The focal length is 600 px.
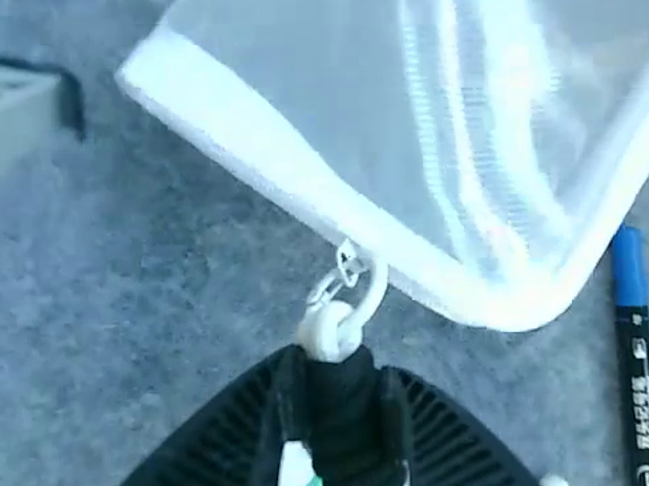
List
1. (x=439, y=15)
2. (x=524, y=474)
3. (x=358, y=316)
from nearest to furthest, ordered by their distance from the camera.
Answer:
1. (x=524, y=474)
2. (x=358, y=316)
3. (x=439, y=15)

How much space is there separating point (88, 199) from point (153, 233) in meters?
0.02

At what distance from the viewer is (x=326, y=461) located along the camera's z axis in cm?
12.1

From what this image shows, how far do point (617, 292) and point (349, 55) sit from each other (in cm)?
11.4

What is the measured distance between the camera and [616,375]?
0.19 m

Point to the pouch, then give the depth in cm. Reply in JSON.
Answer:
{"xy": [464, 84], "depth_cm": 18.1}

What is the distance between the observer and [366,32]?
0.18 meters

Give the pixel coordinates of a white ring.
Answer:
[331, 322]

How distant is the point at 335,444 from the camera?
119 millimetres

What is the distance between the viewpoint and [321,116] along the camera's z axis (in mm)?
178

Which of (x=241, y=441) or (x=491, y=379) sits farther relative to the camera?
(x=491, y=379)

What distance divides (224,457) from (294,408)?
0.070ft

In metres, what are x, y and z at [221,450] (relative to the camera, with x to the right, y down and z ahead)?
(-0.016, 0.033, 0.097)

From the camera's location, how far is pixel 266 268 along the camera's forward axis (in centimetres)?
18.8

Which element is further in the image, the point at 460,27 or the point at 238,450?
the point at 460,27

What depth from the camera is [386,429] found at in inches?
4.48

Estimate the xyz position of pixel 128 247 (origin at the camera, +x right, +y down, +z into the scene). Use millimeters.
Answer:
(-59, 1, 186)

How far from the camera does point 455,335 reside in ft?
0.63

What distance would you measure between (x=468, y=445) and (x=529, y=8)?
0.14 m
